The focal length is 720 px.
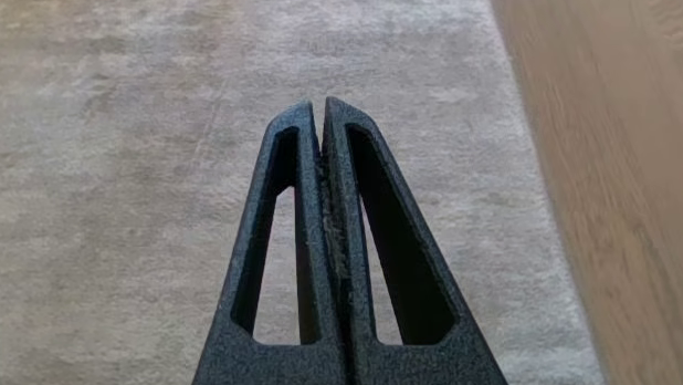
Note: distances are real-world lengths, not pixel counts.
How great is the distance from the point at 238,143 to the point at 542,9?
1.908 feet

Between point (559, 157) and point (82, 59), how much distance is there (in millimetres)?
715

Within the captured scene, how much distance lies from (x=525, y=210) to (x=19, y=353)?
2.084ft

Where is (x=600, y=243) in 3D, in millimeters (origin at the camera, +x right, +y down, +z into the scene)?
(316, 62, 934)

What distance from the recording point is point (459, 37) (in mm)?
1159

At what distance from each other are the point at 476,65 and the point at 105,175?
1.894 ft

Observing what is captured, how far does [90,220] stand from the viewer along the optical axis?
886 millimetres

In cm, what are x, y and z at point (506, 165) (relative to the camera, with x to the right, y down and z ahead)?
(21.8, -3.8, 99.6)

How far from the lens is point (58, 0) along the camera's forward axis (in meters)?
1.154

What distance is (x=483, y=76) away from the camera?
3.629ft

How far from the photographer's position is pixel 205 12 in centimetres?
115.8

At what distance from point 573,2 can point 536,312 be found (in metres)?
0.623

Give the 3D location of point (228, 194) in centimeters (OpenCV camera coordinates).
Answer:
(-14.9, 0.2, 92.8)

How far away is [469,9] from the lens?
120.7 centimetres

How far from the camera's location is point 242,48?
1109 mm

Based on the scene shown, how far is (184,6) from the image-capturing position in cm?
116.3

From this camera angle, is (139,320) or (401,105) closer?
(139,320)

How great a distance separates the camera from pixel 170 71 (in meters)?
1.065

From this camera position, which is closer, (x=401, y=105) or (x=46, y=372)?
(x=46, y=372)

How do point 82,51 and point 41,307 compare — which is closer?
point 41,307

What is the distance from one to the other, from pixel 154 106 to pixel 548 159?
1.823ft
